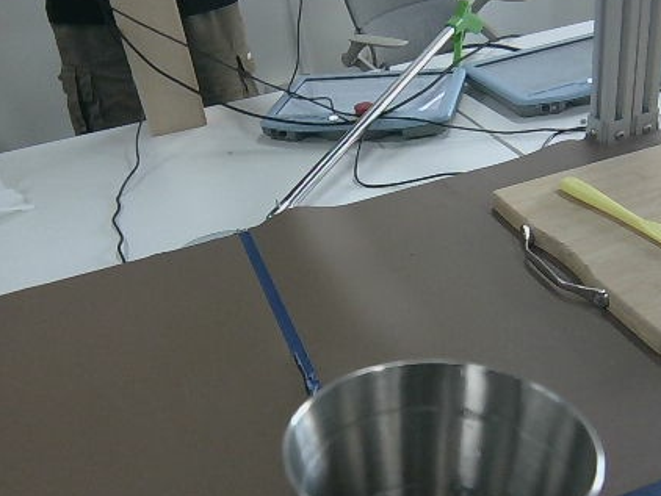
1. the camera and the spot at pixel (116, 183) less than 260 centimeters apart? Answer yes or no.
Yes
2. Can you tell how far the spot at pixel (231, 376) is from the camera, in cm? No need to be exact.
It's about 50 centimeters away.
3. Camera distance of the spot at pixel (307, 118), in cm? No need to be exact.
The spot at pixel (307, 118) sits about 111 centimeters away.
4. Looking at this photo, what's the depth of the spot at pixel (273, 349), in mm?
It's about 517 millimeters away.
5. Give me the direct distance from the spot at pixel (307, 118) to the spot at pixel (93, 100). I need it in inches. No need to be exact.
Around 25 inches.
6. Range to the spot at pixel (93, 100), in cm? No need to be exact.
Its depth is about 156 centimeters.
